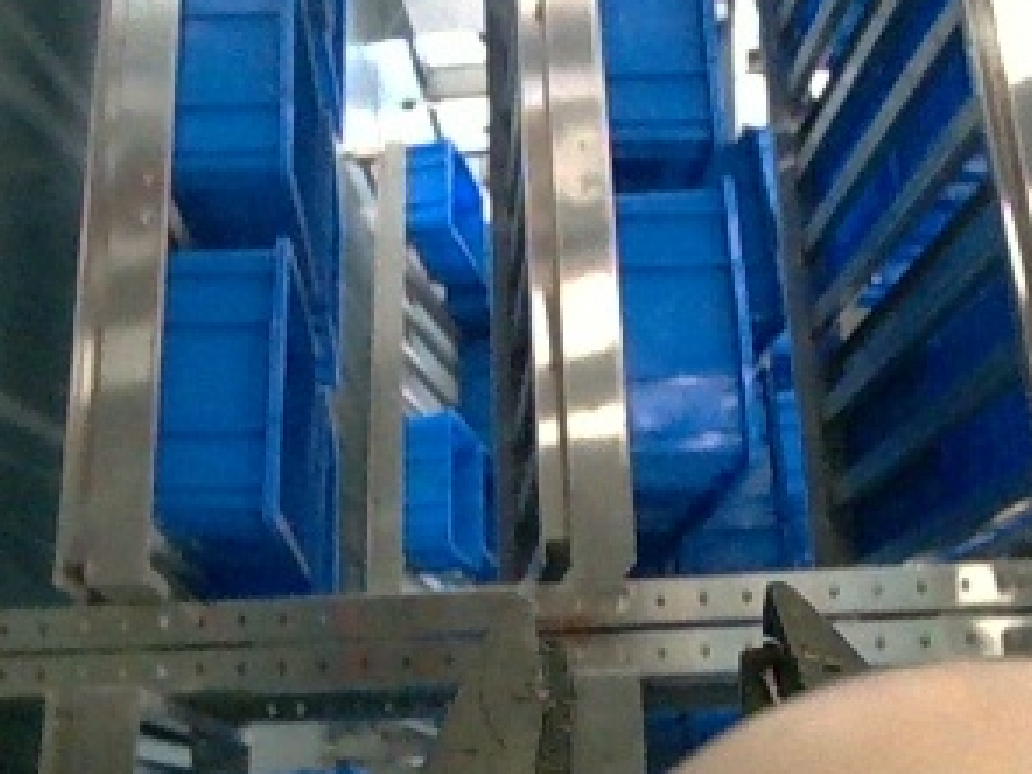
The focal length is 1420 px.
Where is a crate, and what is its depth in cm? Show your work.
Location: (662, 99)
Endpoints: (607, 56), (718, 48)
Apparent size = sqrt((718 - 607)^2 + (56 - 48)^2) = 111 px
Physical size ≈ 14.3 cm
Distance from the camera = focal length * physical size / apparent size = 1420 * 14.3 / 111 = 182.9 cm
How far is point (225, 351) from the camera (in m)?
1.71
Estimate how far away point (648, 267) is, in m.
1.69
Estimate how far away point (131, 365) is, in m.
1.67
